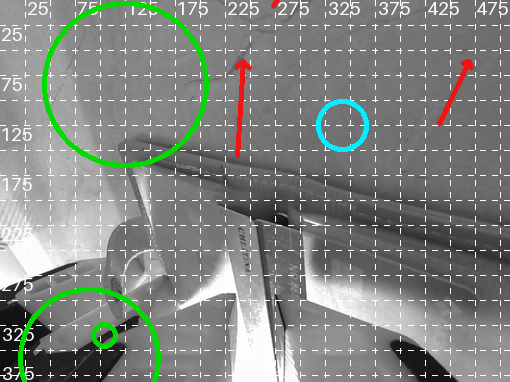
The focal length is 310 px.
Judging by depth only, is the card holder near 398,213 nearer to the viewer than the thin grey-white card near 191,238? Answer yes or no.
Yes
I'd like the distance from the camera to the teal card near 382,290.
7.3 centimeters
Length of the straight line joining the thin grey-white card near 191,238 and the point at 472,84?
9.5 centimeters
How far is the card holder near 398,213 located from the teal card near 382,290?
1.9 centimeters
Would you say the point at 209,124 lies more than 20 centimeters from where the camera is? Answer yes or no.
No
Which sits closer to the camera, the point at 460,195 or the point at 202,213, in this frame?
The point at 460,195
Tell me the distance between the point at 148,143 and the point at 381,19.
9.4 centimeters
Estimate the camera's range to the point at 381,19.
5.8 centimeters
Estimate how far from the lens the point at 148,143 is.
12.5 centimeters
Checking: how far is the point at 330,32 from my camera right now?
6.4 centimeters
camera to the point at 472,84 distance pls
5.4 centimeters
